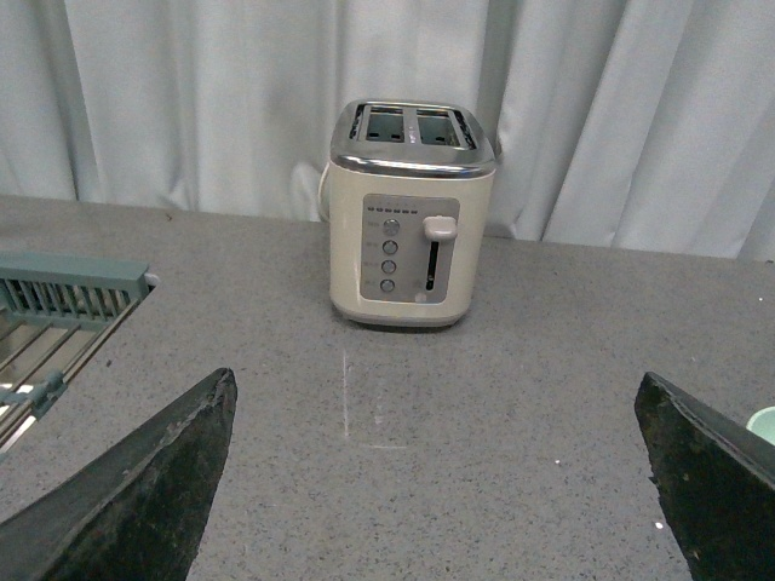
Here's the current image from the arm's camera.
What planar nudge makes the fingers point straight at the green bowl near (764, 425)?
1) right 27.4 cm, down 19.6 cm 2) left 27.4 cm, down 19.6 cm 3) left 27.4 cm, up 19.6 cm 4) right 27.4 cm, up 19.6 cm
Answer: 1
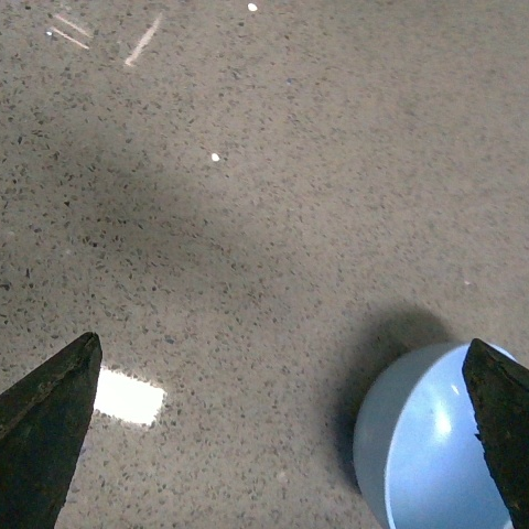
What planar nudge makes the fingers point straight at the blue bowl near (427, 452)?
1) right 11.8 cm, up 18.8 cm 2) right 11.8 cm, down 18.8 cm 3) left 11.8 cm, up 18.8 cm 4) left 11.8 cm, down 18.8 cm
Answer: 2
